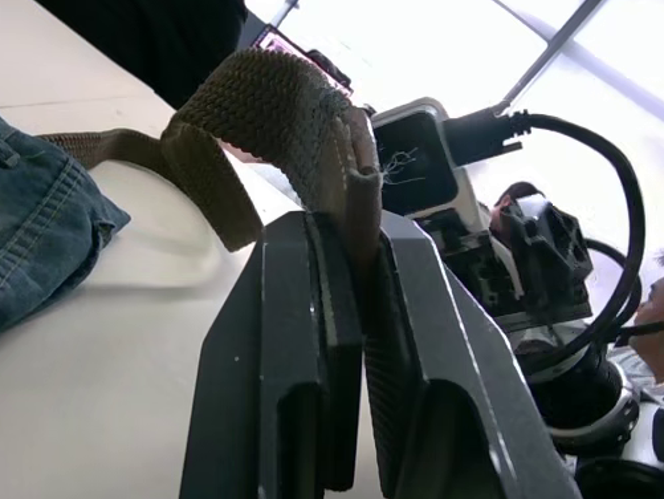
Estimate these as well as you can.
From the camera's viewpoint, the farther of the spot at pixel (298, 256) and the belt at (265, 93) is the belt at (265, 93).
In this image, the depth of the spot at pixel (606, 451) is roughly 30.6 centimetres.
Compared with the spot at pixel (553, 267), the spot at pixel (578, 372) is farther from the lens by 4.1 centimetres.
